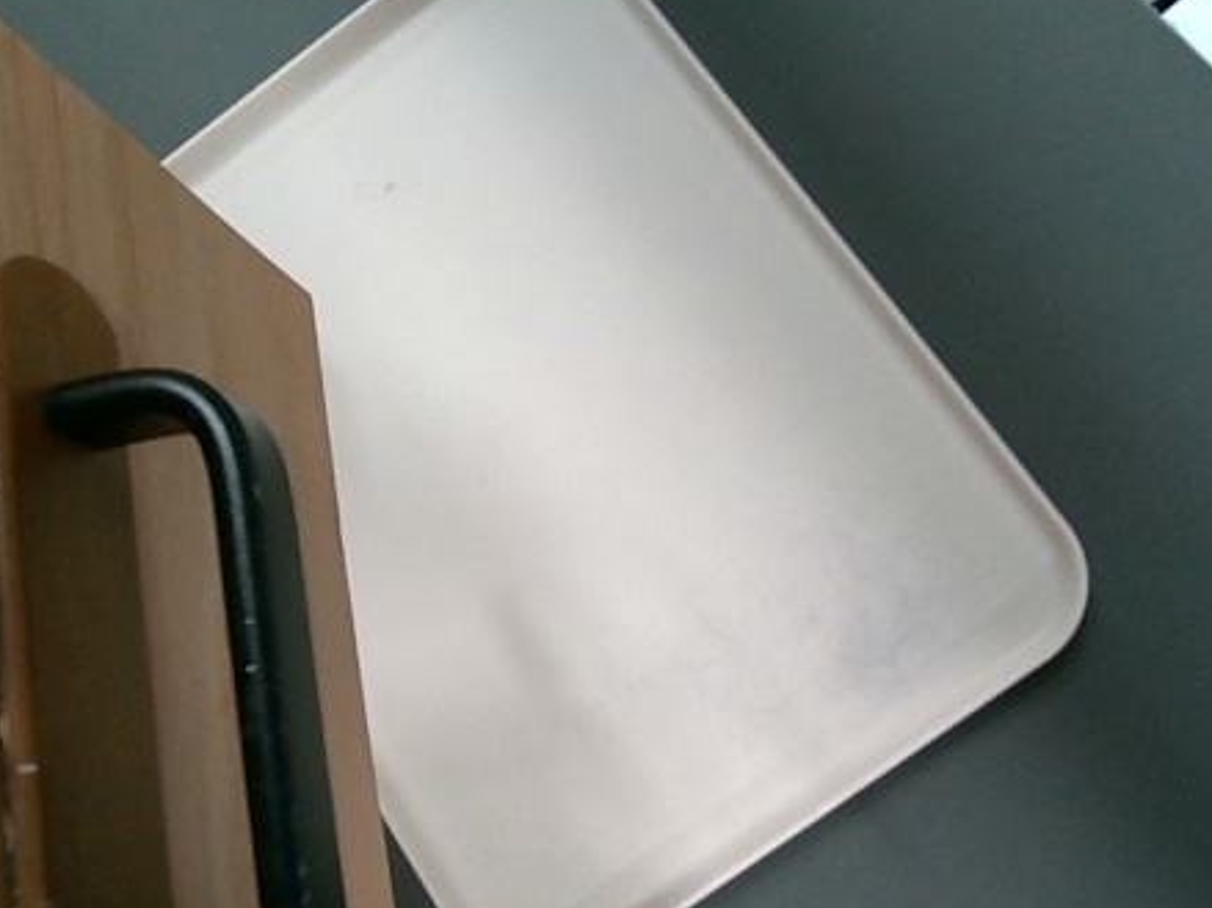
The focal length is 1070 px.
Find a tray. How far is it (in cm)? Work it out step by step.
Pixel: (694, 550)
Opposite edges: (293, 63), (820, 816)
Apparent size = sqrt((820 - 293)^2 + (816 - 63)^2) = 919 px
Physical size: about 38.4 cm
Depth = focal length * physical size / apparent size = 1070 * 38.4 / 919 = 44.7 cm
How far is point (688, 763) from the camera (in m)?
0.40
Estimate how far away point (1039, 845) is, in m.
0.38
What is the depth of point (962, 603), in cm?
39.4
